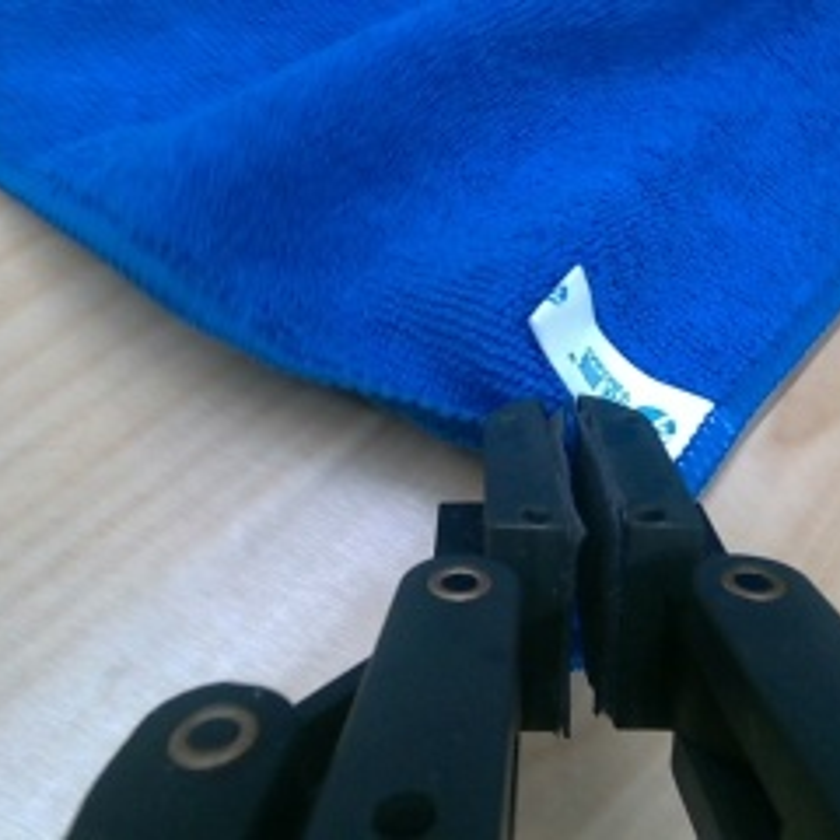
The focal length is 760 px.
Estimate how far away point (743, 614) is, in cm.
6.6
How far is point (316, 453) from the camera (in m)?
0.126
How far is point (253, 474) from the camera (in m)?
0.123
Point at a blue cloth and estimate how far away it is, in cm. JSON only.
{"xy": [344, 166], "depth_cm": 12.3}
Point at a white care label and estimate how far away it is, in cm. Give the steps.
Pixel: (593, 369)
Opposite edges: (546, 300), (685, 443)
Size in pixels = sqrt((685 - 546)^2 + (443 - 300)^2) = 199 px
Real size ≈ 2.9 cm
Distance from the camera = focal length * real size / size in pixels = 760 * 2.9 / 199 = 11.1 cm
